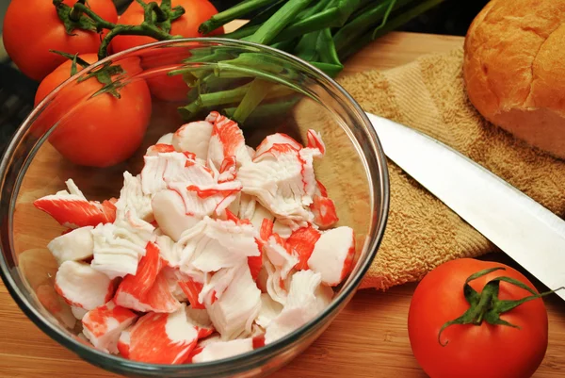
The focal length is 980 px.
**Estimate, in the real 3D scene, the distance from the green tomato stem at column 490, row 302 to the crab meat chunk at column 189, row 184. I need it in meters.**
~0.161 m

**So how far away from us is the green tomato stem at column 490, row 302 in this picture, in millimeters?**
~479 mm

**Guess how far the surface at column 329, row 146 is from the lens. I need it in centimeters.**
~55.3 cm

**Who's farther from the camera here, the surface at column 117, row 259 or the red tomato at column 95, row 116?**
the red tomato at column 95, row 116

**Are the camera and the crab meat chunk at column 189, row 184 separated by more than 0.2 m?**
yes

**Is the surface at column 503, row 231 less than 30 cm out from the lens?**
no

